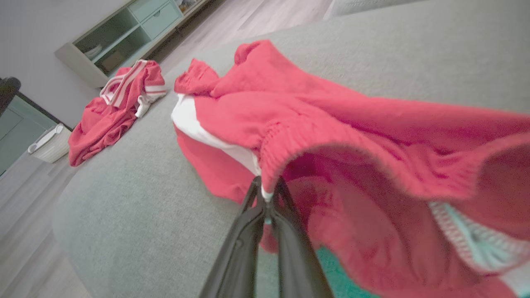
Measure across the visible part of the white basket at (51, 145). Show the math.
Actual span ≈ 19.9 cm
Opposite edges: (44, 135), (61, 157)
Span in pixels = √((61 - 44)² + (157 - 135)²) = 28 px
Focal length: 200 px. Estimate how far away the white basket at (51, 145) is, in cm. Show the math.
Depth = focal length × actual span / span in pixels = 200 × 19.9 / 28 = 142.1 cm
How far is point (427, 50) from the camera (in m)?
0.175
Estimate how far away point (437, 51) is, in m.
0.168
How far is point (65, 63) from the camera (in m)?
1.580
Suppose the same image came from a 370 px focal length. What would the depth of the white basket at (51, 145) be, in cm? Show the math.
Depth = focal length × actual span / span in pixels = 370 × 19.9 / 28 = 263.0 cm
